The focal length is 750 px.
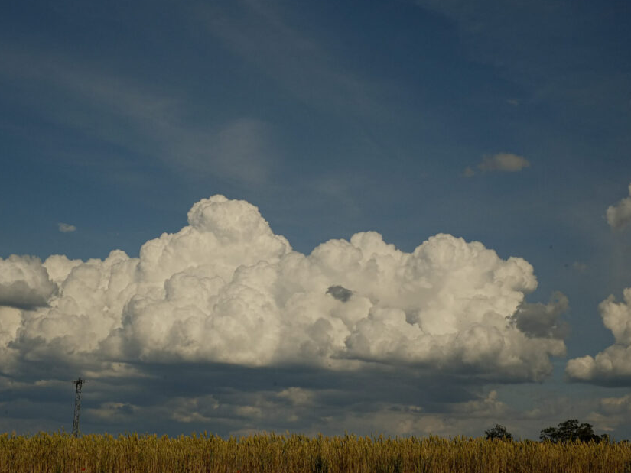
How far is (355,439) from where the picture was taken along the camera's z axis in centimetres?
3350

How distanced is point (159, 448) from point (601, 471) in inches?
743

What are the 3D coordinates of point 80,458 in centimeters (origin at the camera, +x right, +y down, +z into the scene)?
(-961, 909, 3070)

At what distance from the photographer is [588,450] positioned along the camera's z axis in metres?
34.3

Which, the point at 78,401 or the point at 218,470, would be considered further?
the point at 78,401

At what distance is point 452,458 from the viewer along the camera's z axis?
33.1 m

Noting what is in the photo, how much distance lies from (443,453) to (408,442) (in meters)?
1.61

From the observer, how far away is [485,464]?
32.9 meters

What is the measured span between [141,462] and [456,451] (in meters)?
13.5

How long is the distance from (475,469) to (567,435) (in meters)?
29.7

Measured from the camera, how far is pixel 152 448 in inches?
1223

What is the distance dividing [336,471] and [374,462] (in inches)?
66.5

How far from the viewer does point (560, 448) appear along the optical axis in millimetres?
34200

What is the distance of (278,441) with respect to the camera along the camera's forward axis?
33.0 metres

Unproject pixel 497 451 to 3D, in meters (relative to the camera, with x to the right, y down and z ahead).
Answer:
(7.94, 9.44, 33.58)

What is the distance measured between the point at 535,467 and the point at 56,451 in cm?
2036

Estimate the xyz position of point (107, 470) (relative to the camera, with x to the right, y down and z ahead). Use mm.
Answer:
(-8300, 9339, 29961)

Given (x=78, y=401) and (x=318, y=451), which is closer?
(x=318, y=451)

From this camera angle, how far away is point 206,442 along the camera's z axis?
32.3 m

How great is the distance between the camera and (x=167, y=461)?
100 feet

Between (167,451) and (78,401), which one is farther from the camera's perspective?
(78,401)
